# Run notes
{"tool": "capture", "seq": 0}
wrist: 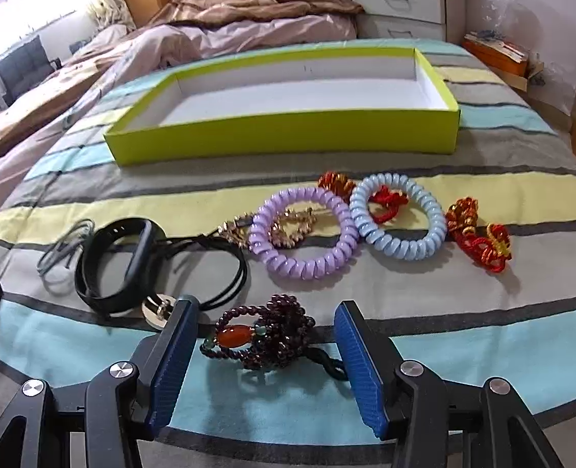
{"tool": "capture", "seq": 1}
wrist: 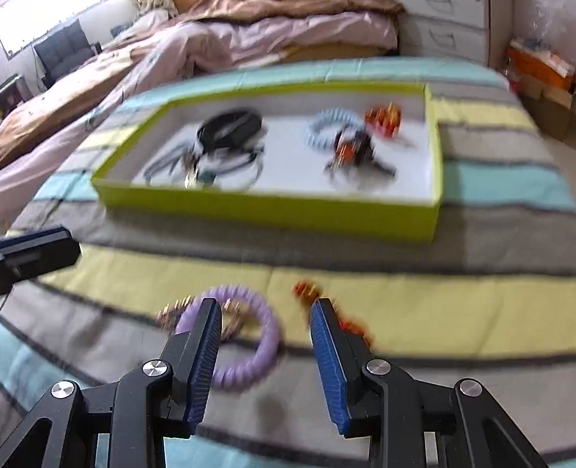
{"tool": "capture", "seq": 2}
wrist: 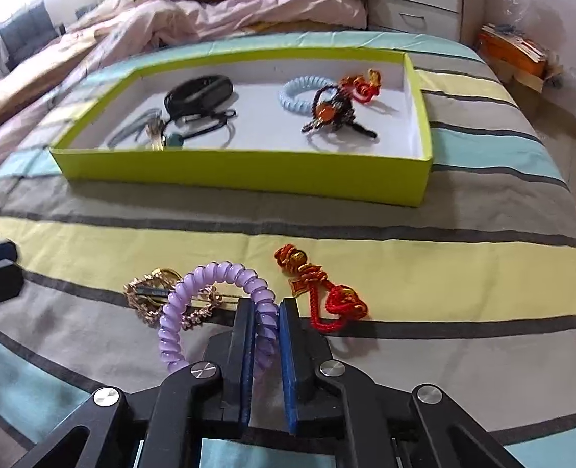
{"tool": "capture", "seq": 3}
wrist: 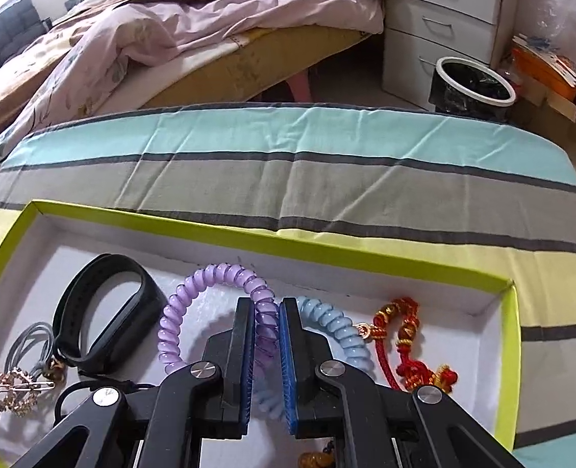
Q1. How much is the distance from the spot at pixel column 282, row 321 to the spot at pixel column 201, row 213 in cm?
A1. 9.7 cm

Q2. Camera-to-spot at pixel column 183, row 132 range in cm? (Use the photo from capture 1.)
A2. 32.4 cm

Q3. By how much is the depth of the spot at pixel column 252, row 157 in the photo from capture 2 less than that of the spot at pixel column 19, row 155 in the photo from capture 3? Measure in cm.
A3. 10.0 cm

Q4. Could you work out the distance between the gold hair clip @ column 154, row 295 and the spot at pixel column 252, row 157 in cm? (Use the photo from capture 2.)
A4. 8.6 cm

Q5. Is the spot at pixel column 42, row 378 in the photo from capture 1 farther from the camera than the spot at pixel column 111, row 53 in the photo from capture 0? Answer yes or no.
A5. No

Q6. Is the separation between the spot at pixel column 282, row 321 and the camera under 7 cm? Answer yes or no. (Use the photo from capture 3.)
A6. No

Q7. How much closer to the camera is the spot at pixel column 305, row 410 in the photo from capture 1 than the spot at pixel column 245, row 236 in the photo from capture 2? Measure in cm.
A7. 4.0 cm

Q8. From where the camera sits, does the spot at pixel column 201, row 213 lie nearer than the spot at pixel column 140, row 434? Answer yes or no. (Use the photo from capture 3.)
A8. No

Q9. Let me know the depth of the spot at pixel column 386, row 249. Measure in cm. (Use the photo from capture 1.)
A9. 17.6 cm

